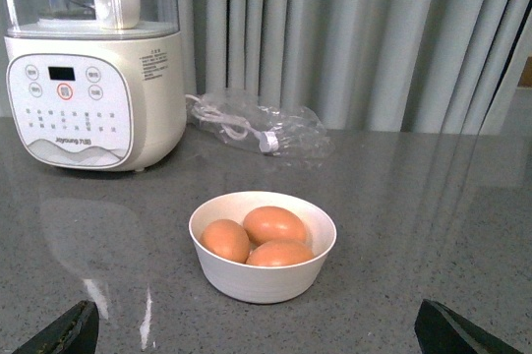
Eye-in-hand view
Measured against the smooth brown egg at column 224, row 238 and the white kitchen appliance, the gripper tips sit closer to the smooth brown egg.
The along-axis distance from the fingertips to the white bowl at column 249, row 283 works out to 15.0 cm.
To be in line with the white bowl, the fingertips should slide 1.4 cm right.
